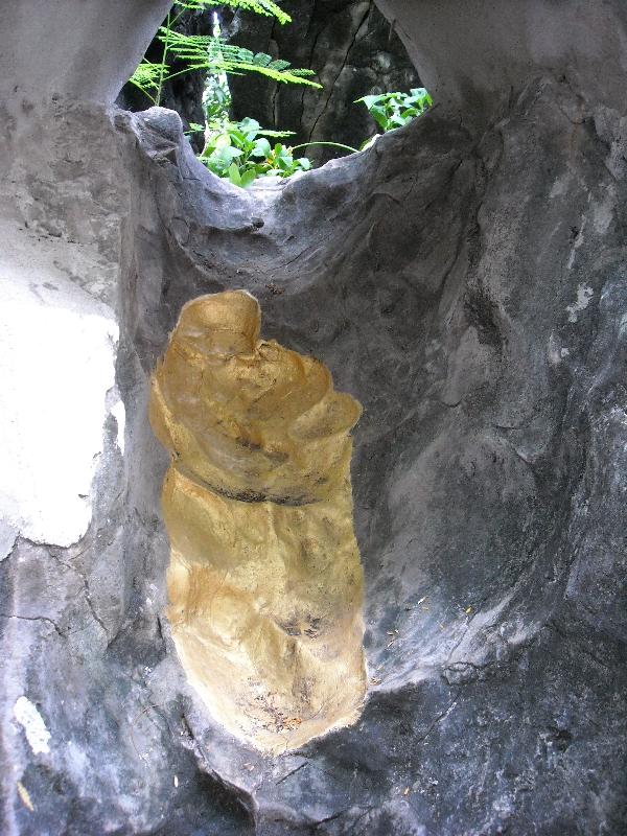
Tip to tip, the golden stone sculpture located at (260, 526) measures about 1.7 ft.
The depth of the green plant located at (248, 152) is 6.0 ft.
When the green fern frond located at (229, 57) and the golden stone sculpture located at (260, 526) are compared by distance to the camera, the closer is the golden stone sculpture.
